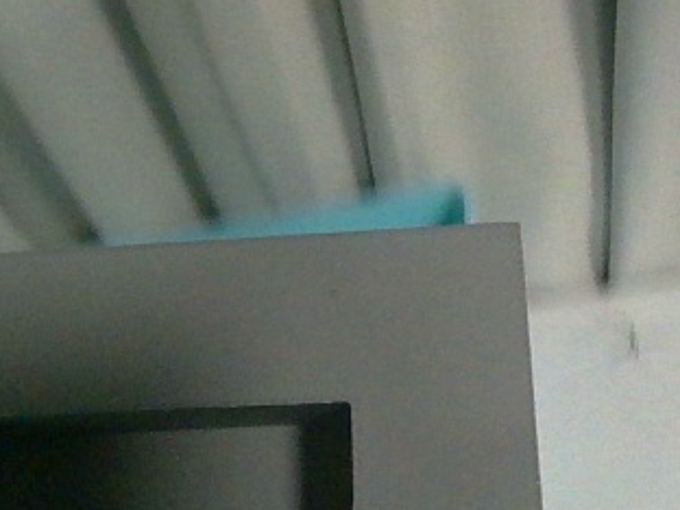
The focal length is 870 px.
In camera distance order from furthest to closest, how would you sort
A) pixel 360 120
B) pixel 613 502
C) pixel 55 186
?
pixel 55 186, pixel 360 120, pixel 613 502

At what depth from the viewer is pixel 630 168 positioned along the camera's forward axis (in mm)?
451

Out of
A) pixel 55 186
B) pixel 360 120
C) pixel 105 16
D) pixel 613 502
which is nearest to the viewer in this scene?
pixel 613 502

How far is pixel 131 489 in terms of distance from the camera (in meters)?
0.11

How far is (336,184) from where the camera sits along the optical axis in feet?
1.51

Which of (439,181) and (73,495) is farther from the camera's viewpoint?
(439,181)

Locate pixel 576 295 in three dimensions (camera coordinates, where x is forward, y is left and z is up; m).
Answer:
(0.451, -0.122, -0.021)

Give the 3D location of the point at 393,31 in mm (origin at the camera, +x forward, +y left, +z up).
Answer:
(387, -23, 95)

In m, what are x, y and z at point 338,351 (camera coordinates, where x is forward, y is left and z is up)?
(0.094, 0.000, -0.011)

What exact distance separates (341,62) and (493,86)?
2.82 inches

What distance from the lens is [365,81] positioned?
0.41 m

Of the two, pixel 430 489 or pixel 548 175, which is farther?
pixel 548 175

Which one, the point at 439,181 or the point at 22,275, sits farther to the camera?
the point at 439,181

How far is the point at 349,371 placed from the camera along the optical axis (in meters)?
0.09

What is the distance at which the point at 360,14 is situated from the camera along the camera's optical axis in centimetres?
38.1

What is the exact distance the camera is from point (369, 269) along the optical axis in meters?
0.10

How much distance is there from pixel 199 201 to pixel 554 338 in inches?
7.94

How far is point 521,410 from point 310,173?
0.37 metres

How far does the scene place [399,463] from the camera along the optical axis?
8.9 centimetres

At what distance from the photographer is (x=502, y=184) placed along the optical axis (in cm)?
46.5

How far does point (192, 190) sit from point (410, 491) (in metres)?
0.40
